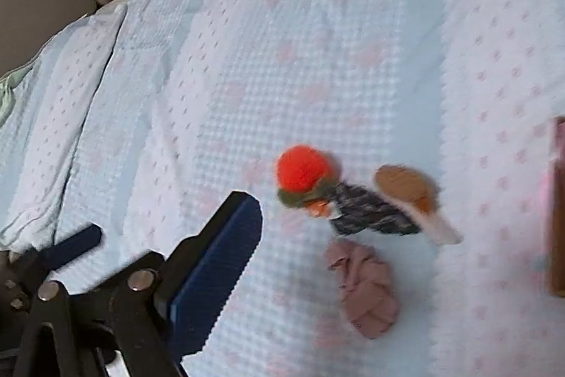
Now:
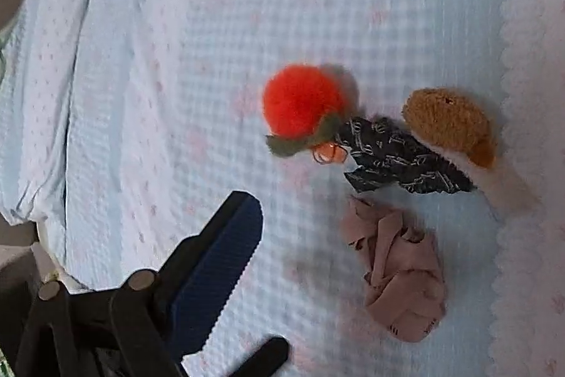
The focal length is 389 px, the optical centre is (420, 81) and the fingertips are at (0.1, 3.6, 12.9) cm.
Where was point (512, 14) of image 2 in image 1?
[448, 122]
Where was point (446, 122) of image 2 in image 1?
[401, 183]
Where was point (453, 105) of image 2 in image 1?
[406, 173]
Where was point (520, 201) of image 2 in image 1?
[450, 240]
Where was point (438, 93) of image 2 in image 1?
[396, 166]
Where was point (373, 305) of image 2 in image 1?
[345, 302]
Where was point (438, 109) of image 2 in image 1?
[396, 175]
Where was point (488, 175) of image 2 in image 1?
[428, 220]
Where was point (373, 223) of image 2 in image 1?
[349, 250]
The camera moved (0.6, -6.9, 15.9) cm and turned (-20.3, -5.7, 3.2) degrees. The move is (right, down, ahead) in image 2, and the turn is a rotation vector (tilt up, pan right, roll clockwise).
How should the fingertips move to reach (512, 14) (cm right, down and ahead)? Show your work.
In image 1: (448, 122)
Lens distortion: small
Without the rotation = (448, 122) rotated by (20.3, 5.7, -3.2) degrees = (487, -21)
Parallax in y = -21 − 14 = -35 px
Pixels from centre = -21 − 81 = -102 px
Depth = (focal length × move down − pixels from centre × move ahead) ÷ parallax = (389 × (-6.9) − (-102) × 15.9) ÷ (-35) = (-2684.1 − (-1621.8)) ÷ (-35) = -1062.3 ÷ (-35) = 30.4 cm
Right of the camera ≈ 7.4 cm
Down from the camera ≈ -5.4 cm
From the fingertips = (right, down, depth) − fingertips = (7.4, -5.4, 30.4) − (0.1, 3.6, 12.9) = (7.3, -9.0, 17.5) cm
Is that point where the fingertips would close? no
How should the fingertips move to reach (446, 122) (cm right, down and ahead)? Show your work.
In image 1: (401, 183)
Lens distortion: small
Without the rotation = (401, 183) rotated by (20.3, 5.7, -3.2) degrees = (442, 43)
Parallax in y = 43 − 122 = -79 px
Pixels from centre = 43 − 81 = -38 px
Depth = (focal length × move down − pixels from centre × move ahead) ÷ parallax = (389 × (-6.9) − (-38) × 15.9) ÷ (-79) = (-2684.1 − (-604.2)) ÷ (-79) = -2079.9 ÷ (-79) = 26.3 cm
Right of the camera = (x − centre x) × depth ÷ focal length = (446 − 420) × 26.3 ÷ 389 = 1.8 cm
Down from the camera = (y − centre y) × depth ÷ focal length = (122 − 81) × 26.3 ÷ 389 = 2.8 cm
From the fingertips = (right, down, depth) − fingertips = (1.8, 2.8, 26.3) − (0.1, 3.6, 12.9) = (1.7, -0.8, 13.4) cm
Is that point where the fingertips would close? no
